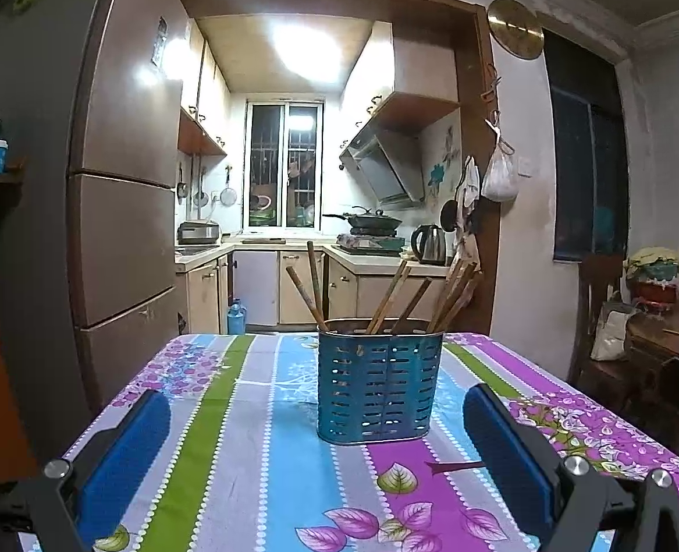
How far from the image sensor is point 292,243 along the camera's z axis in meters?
3.113

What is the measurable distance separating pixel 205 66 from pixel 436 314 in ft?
7.994

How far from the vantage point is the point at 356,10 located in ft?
4.526

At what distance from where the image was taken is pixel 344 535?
245 millimetres

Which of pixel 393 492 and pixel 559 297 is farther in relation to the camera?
pixel 559 297

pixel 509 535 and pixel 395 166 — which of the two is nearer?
pixel 509 535

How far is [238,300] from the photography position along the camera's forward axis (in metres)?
3.001

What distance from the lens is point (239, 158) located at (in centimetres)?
326.0

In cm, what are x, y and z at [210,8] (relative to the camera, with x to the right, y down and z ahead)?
(-59.0, -130.8, 128.7)

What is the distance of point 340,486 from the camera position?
314 mm

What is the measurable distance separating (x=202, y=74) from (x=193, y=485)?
8.055 feet

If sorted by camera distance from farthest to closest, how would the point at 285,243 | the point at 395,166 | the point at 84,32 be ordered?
1. the point at 285,243
2. the point at 395,166
3. the point at 84,32

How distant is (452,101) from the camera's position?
5.298ft

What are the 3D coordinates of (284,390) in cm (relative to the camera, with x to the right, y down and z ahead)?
(-8.3, 17.5, 52.6)

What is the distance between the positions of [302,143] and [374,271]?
2.287m

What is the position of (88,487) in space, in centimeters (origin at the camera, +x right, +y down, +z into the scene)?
(-5.7, 4.8, 5.6)

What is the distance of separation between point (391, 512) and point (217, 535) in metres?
0.157

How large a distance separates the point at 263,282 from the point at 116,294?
2243 millimetres

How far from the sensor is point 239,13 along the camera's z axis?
136.3 centimetres

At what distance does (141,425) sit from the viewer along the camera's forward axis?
0.088 metres

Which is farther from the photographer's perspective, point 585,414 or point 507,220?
point 507,220

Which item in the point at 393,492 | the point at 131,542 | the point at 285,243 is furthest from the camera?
the point at 285,243

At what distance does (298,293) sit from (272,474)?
274.9cm
